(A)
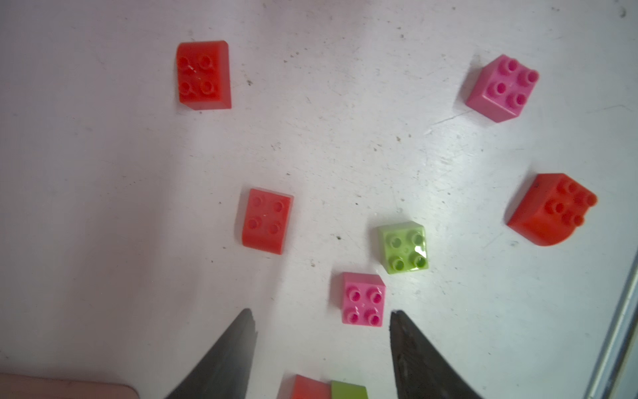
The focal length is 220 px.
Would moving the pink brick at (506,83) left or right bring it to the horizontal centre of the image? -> left
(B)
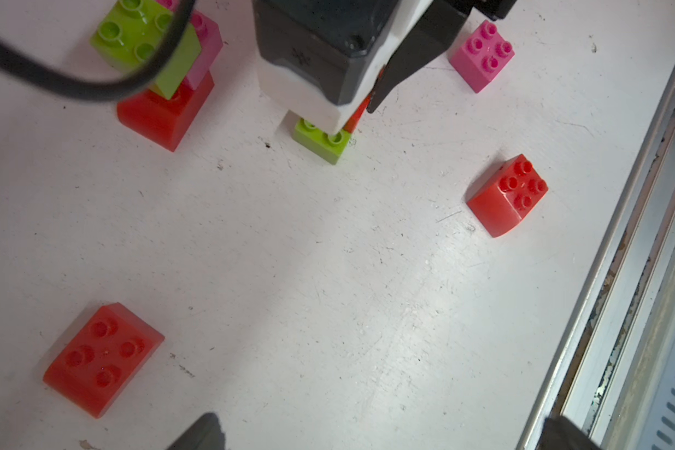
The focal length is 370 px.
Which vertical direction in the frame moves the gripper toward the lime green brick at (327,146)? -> up
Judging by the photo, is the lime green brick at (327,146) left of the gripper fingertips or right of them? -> left
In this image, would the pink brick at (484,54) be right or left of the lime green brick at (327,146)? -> right
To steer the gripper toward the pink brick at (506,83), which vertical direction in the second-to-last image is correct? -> up
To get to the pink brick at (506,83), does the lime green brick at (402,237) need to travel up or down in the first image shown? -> up
